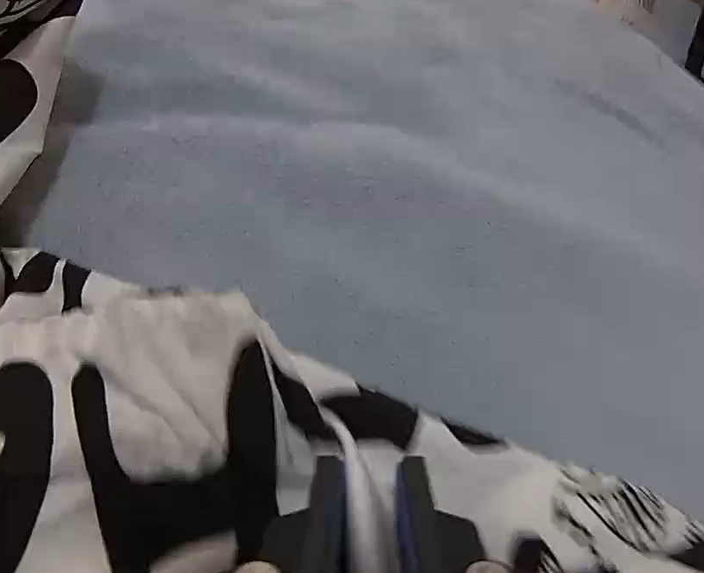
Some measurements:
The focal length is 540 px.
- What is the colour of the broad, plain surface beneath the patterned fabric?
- Pale blue-grey
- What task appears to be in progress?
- Handling or folding patterned fabric
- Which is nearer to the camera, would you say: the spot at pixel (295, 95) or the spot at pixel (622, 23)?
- The spot at pixel (295, 95).
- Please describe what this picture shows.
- A gripper with two dark fingers is positioned at a piece of white fabric with a bold black pattern, which lies on a plain, pale blue-grey, cloth-like surface.
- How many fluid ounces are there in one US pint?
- There are 16 US fluid ounces in one US pint.
